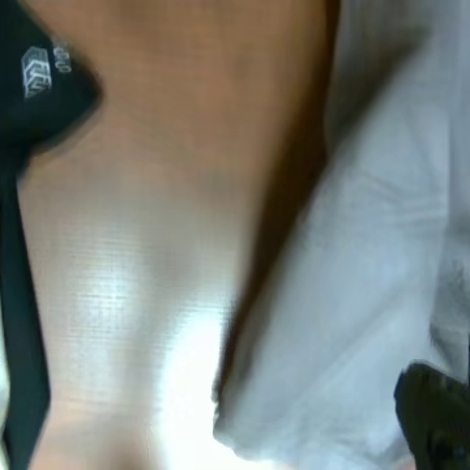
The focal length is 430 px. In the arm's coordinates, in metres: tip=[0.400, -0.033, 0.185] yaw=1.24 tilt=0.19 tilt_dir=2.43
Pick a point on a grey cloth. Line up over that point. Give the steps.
Grey cloth: at (424, 92)
Spot straight below the gripper: (176, 205)
Offset right in the image: about 0.139 m
Offset up in the image: about 0.073 m
Image right, in the arm's axes = (cos(yaw), sin(yaw)) = (cos(1.24), sin(1.24)) = (0.325, 0.946)
Image up, in the arm's axes = (-sin(yaw), cos(yaw)) = (-0.946, 0.325)
Move = offset right * image right + offset up * image up = 0.139 * (0.325, 0.946) + 0.073 * (-0.946, 0.325) = (-0.024, 0.155) m
New position = tip + move = (0.400, -0.033) + (-0.024, 0.155) = (0.376, 0.122) m
Distance to move = sqrt((-0.024)^2 + 0.155^2) = 0.157 m
Already lined up (within 0.02 m)? 0.157 >= 0.02, so no
